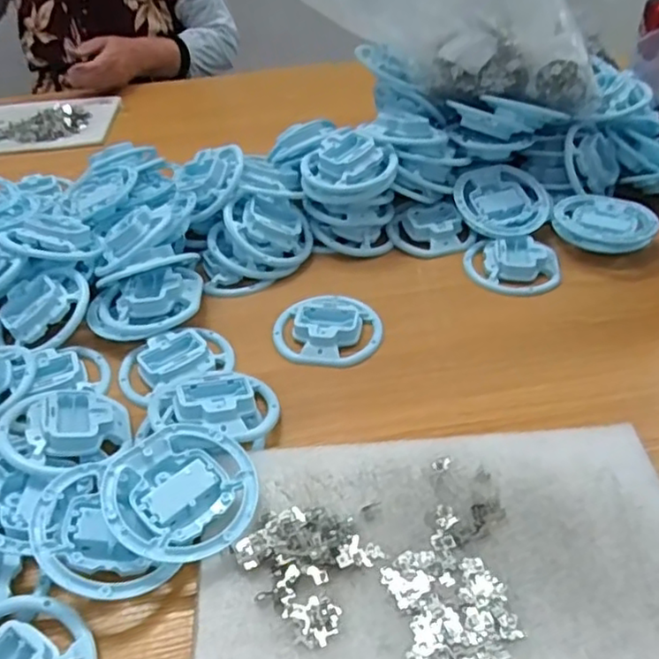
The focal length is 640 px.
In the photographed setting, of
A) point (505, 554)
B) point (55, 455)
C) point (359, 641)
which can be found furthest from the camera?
point (55, 455)

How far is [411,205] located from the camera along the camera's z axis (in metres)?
0.731

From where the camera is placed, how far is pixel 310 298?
0.638 meters

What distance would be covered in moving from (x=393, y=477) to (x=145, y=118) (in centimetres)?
88.7

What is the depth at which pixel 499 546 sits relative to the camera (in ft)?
1.420

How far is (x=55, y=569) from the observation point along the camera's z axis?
40.0 cm

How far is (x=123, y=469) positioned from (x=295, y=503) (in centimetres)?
12.6

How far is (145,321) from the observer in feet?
2.007

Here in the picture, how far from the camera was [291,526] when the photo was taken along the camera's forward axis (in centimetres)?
44.4

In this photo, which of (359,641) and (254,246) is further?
(254,246)

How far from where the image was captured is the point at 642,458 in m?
0.481

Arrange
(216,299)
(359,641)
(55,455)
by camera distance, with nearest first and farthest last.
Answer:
(359,641), (55,455), (216,299)

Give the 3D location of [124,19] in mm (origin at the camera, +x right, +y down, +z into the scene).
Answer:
(-387, -586, 1206)

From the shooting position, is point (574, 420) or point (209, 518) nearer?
point (209, 518)

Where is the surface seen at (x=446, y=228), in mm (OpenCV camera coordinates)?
(130, -112, 707)

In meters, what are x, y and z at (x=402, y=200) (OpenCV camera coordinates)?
(0.084, -0.148, 0.733)

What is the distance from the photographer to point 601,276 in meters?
0.663

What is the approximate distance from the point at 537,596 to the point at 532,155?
536 millimetres

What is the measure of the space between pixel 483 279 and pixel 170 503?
388 mm

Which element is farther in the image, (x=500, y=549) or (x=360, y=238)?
(x=360, y=238)

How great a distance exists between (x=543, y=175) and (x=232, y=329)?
1.356 ft

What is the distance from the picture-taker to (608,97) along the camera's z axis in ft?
2.347

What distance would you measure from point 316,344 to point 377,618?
0.257 m
